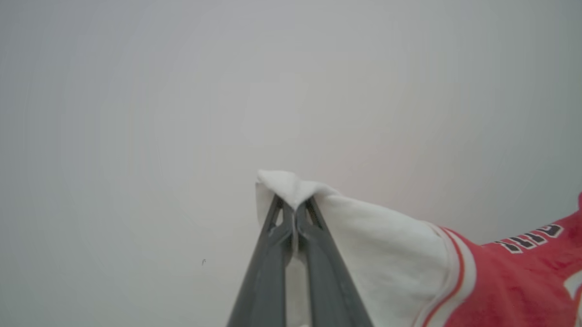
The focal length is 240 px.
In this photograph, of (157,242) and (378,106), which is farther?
(378,106)

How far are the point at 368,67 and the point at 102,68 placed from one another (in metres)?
0.40

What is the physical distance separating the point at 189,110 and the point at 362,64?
0.933ft

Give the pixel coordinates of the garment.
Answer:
[529, 281]

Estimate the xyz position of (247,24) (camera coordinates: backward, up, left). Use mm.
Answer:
(-353, 211, 66)

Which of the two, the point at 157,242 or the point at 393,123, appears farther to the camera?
the point at 393,123

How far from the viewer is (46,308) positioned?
0.31 metres

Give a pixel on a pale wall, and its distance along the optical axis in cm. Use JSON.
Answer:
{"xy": [129, 111], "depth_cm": 32.5}

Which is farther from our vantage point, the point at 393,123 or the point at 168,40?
the point at 393,123

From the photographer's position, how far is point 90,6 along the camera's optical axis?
1.039 ft

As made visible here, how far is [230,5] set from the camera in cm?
34.7

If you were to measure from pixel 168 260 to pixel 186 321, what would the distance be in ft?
0.38

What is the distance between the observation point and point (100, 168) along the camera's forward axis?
307mm

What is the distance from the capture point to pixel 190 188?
0.33 meters

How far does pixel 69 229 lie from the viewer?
0.30m

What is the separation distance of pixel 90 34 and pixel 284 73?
0.910 feet

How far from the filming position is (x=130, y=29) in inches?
12.83

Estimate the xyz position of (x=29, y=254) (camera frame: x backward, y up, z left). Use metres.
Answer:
(-0.296, -0.119, 0.340)

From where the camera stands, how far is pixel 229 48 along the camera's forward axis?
0.35 m
